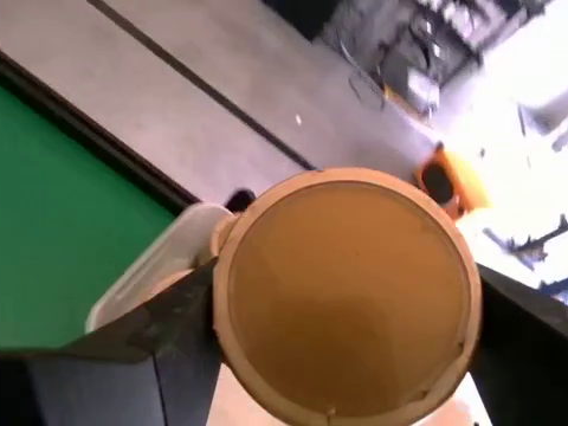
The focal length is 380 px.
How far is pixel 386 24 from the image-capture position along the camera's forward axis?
278.1 centimetres

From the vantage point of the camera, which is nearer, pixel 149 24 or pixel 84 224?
pixel 84 224

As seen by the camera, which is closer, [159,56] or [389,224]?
[389,224]

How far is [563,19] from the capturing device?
3.021 meters

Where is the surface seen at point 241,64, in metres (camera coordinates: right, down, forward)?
(-0.224, -0.801, 2.080)

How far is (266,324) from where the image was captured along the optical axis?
89 millimetres

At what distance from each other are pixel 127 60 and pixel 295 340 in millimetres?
1842

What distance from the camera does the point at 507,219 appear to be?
270.0cm

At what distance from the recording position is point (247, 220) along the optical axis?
3.78 inches

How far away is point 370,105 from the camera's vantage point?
2596mm

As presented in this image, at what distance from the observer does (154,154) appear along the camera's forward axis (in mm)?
1475

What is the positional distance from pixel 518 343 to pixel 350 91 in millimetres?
2660

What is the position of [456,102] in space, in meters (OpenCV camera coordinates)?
(1.568, -1.006, 3.404)

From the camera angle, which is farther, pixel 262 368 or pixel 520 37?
pixel 520 37

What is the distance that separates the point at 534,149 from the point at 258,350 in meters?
4.252

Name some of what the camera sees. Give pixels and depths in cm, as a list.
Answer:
- tan-lidded spice jar [347, 295]: 9.1 cm

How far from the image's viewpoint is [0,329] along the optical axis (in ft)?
0.898

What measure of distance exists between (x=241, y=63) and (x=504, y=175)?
7.663 ft
